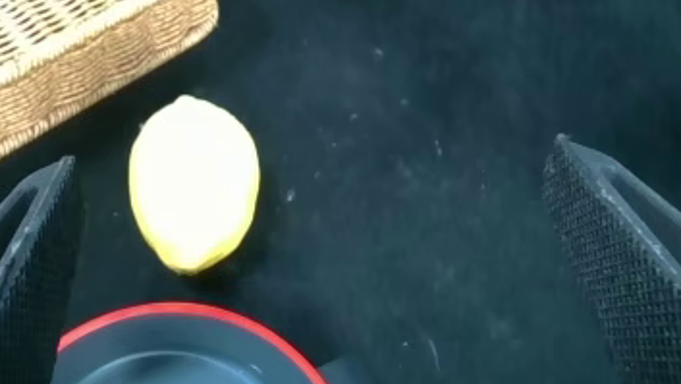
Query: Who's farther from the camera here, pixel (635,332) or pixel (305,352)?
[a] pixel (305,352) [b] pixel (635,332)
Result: [a] pixel (305,352)
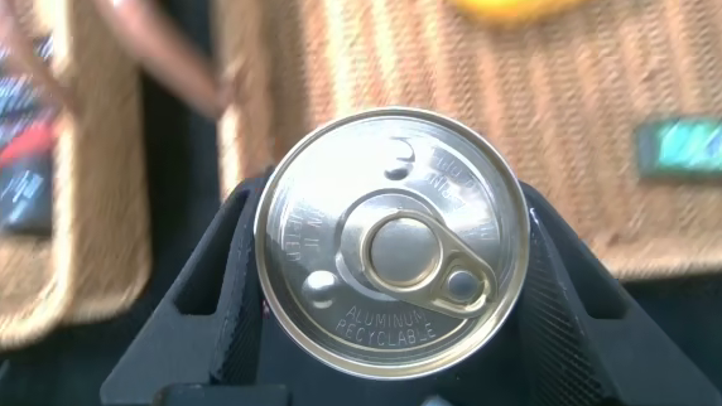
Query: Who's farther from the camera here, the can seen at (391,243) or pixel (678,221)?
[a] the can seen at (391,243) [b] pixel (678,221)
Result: [b] pixel (678,221)
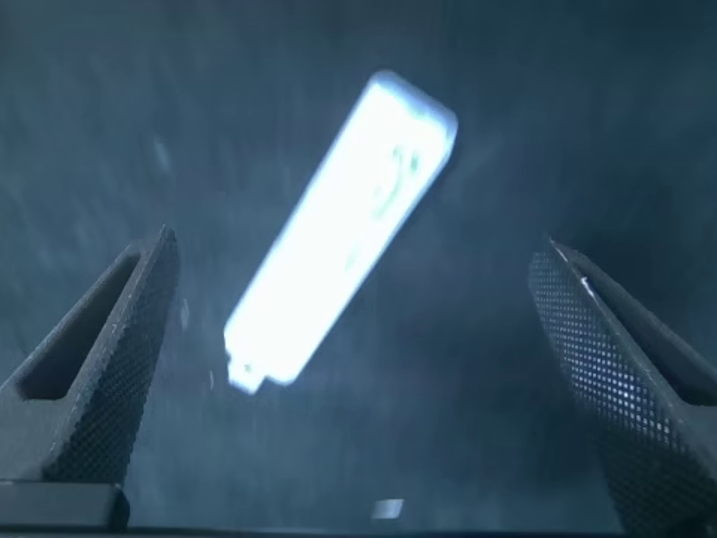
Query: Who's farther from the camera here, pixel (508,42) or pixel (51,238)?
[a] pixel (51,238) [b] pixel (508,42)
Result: [a] pixel (51,238)
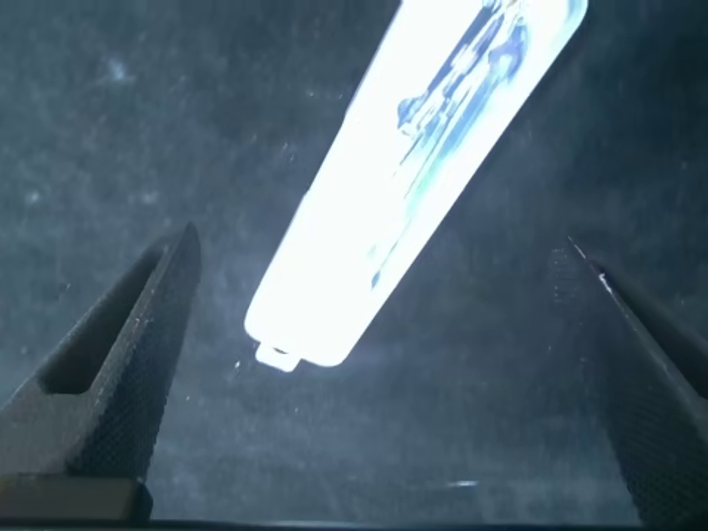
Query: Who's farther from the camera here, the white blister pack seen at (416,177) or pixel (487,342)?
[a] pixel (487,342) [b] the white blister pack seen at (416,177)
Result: [a] pixel (487,342)
